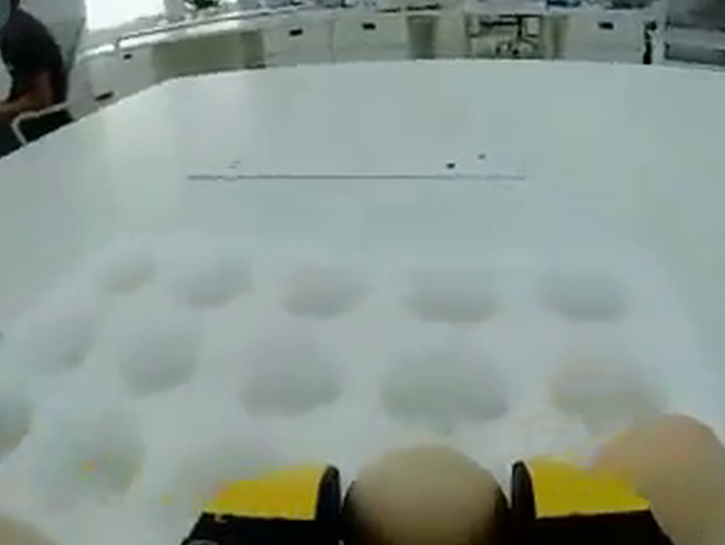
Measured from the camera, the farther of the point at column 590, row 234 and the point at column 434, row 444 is the point at column 590, row 234.
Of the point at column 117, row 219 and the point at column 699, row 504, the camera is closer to the point at column 699, row 504.
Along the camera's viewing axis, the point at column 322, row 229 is 33.6 centimetres out.
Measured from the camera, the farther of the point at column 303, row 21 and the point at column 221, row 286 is the point at column 303, row 21.
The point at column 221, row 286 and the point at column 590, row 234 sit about 21.2 centimetres from each other.
